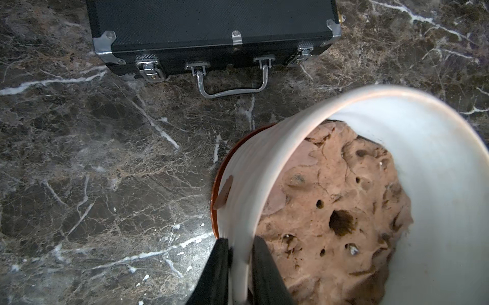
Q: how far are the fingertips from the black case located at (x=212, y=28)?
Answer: 0.210 m
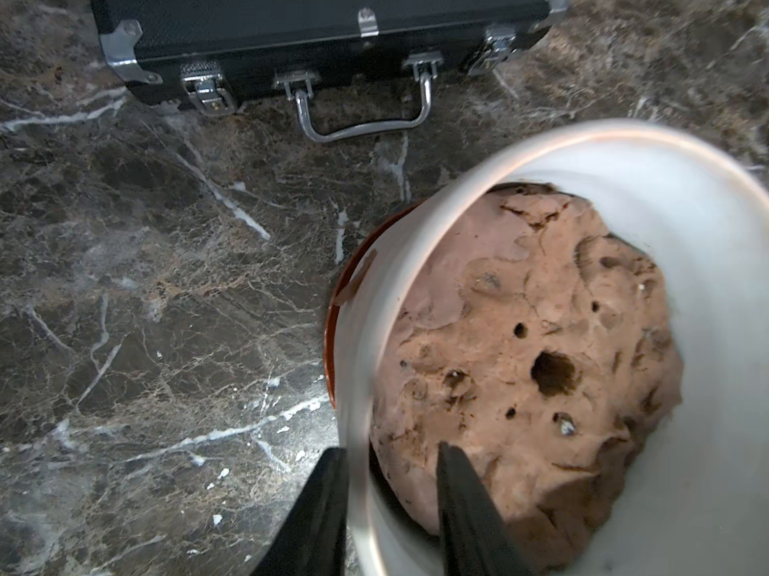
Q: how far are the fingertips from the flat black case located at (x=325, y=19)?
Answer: 0.230 m
